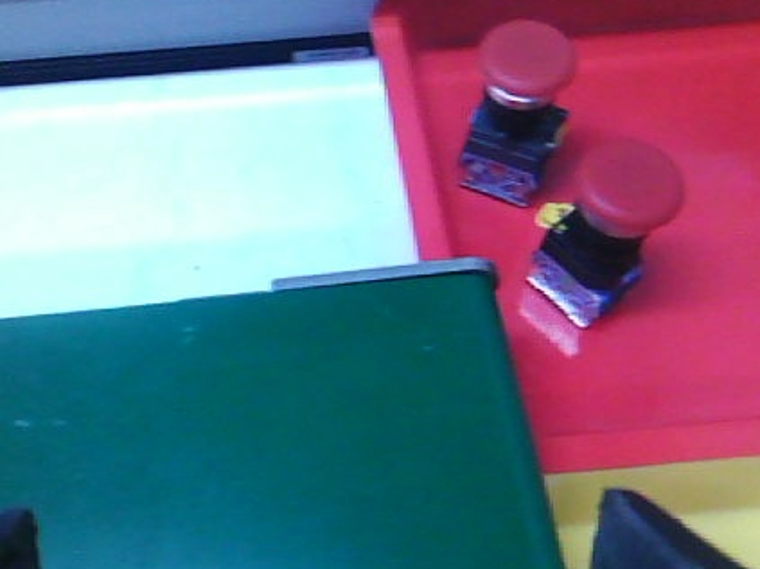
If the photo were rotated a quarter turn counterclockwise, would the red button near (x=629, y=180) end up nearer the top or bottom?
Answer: Top.
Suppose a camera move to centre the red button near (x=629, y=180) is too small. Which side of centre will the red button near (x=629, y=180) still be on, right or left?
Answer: Right.
